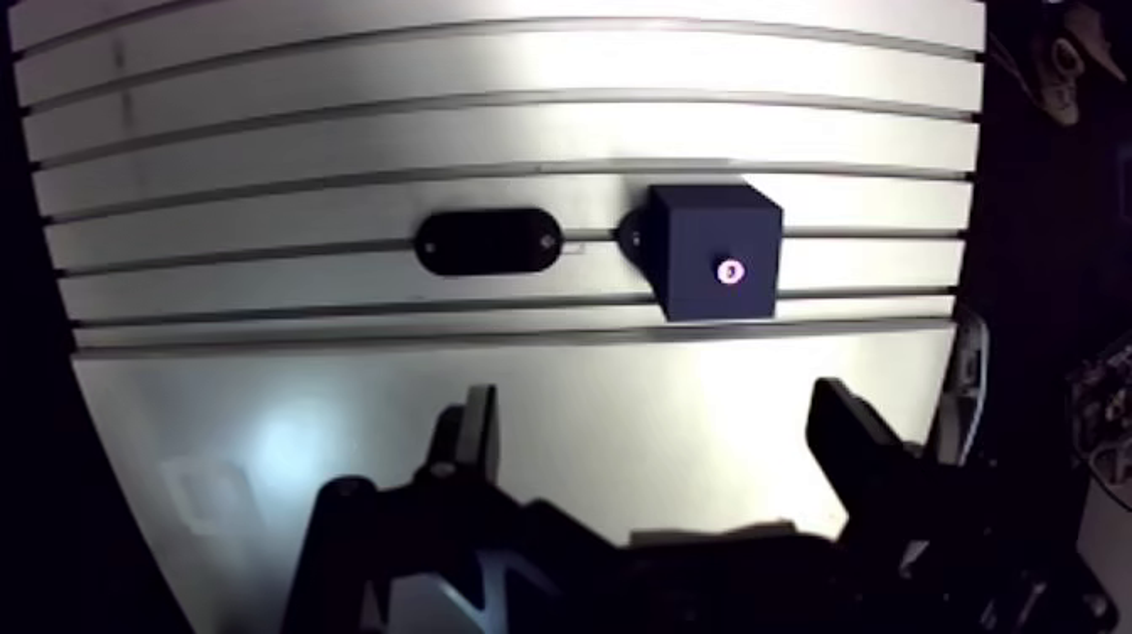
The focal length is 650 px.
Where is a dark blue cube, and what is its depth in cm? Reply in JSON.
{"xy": [716, 253], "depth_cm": 39.1}
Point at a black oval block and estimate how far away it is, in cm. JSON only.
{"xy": [487, 241], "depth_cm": 44.1}
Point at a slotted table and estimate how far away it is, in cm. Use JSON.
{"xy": [337, 150], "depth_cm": 42.9}
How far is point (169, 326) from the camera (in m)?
0.48
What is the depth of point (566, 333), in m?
0.49
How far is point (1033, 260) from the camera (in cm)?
140.7
